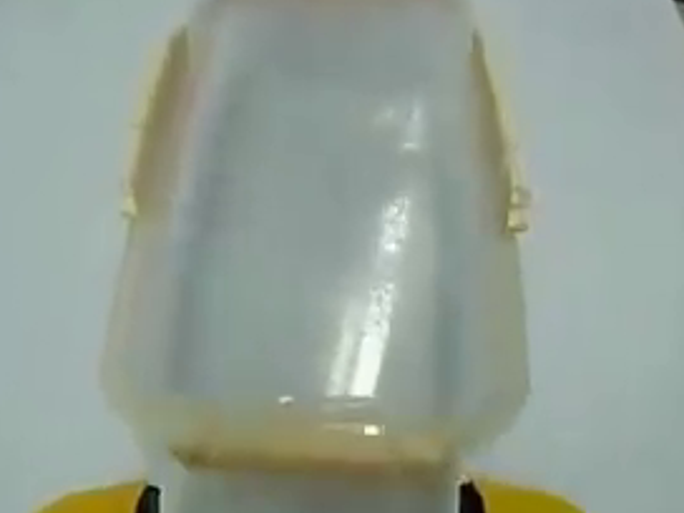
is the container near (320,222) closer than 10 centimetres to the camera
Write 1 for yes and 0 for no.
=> 0
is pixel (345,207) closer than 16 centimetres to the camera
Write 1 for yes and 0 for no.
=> 0
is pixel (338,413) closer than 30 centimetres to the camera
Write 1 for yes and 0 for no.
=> 1
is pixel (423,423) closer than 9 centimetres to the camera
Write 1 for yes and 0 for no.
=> 0
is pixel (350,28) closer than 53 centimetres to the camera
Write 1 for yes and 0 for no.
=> 1
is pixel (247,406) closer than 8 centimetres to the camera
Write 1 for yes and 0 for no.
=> 0
